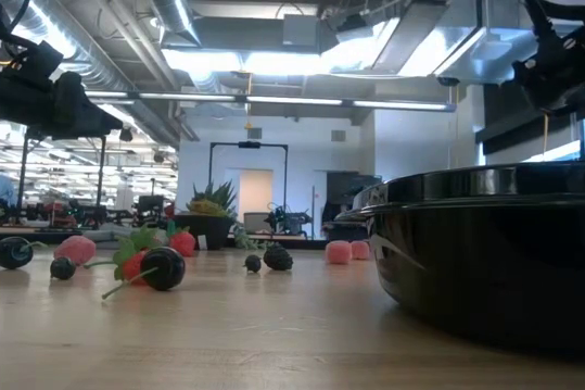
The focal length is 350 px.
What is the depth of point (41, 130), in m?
0.506
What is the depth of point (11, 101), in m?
0.431
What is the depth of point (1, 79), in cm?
42.5
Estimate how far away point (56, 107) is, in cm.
40.9
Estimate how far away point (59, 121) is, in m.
0.419
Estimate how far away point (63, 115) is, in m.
0.412
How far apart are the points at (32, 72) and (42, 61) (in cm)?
2.0
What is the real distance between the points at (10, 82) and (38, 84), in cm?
2.9
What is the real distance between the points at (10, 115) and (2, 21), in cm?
11.8
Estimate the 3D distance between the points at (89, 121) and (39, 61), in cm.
9.0
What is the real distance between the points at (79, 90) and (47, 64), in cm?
8.5
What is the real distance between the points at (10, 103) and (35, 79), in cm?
4.2
